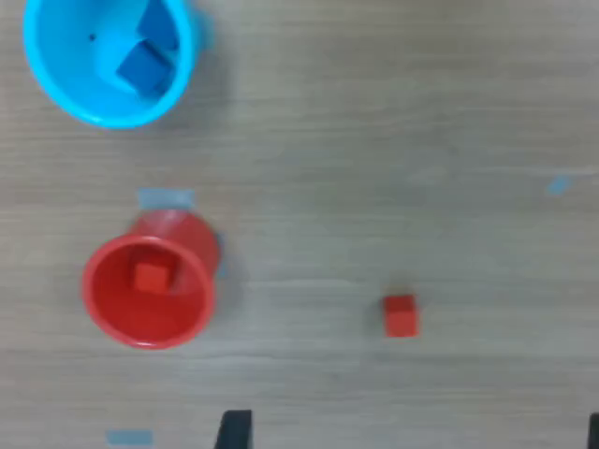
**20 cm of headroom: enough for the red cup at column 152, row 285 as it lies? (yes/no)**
yes

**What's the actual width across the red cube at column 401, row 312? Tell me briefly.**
The red cube at column 401, row 312: about 2.7 cm.

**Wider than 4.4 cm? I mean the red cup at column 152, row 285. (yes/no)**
yes

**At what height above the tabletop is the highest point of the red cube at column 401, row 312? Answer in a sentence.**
Its top is 2.6 cm up.

